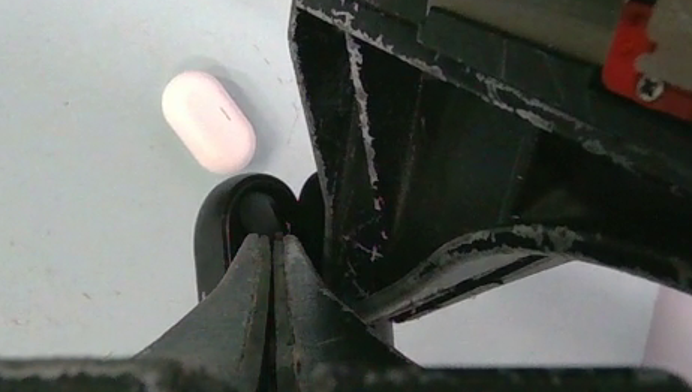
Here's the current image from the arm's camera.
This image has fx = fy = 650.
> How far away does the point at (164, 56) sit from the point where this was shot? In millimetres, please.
378
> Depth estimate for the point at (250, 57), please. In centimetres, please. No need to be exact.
41
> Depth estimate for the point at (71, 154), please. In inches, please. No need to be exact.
14
